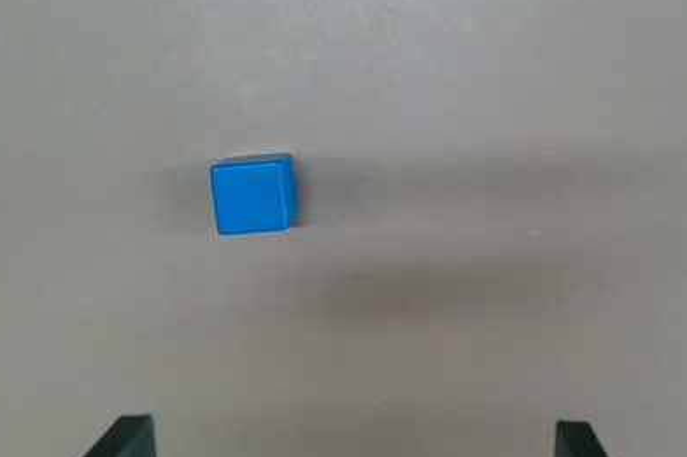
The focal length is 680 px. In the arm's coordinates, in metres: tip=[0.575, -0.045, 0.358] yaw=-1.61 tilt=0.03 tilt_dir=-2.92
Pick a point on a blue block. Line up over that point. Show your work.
Blue block: at (251, 186)
Spot straight below the gripper: (382, 197)
Gap right in the picture ≈ -0.090 m
Gap up in the picture ≈ 0.016 m
Picture right, in the arm's axes = (cos(yaw), sin(yaw)) = (cos(-1.61), sin(-1.61)) = (-0.039, -0.999)
Picture up, in the arm's axes = (-sin(yaw), cos(yaw)) = (0.999, -0.039)
Move = gap right × picture right + gap up × picture up = -0.090 × (-0.039, -0.999) + 0.016 × (0.999, -0.039) = (0.019, 0.089) m
New position = tip + move = (0.575, -0.045) + (0.019, 0.089) = (0.594, 0.044) m
Distance to move = √(0.019² + 0.089²) = 0.091 m
Lined up before the move (within 0.02 m)? 0.091 ≥ 0.02, so no
